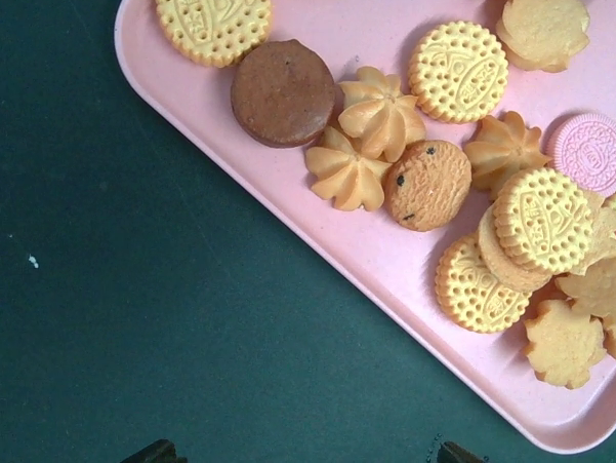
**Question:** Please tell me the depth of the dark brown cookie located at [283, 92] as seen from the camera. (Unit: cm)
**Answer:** ~18.4 cm

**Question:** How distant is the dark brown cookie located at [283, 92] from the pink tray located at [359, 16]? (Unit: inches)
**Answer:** ~2.3 in

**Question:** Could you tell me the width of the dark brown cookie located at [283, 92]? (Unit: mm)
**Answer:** ~44 mm

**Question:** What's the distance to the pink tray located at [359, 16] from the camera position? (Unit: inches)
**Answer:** ~8.1 in

